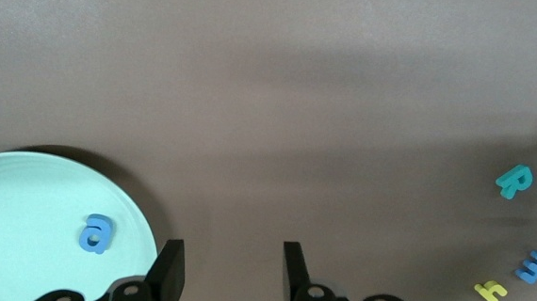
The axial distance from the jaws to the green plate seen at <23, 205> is 14.2cm.
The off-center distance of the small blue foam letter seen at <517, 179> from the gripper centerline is 28.5cm to the right.
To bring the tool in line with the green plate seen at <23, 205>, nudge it left.
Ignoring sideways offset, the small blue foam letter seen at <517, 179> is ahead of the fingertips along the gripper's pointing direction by 21.6cm.
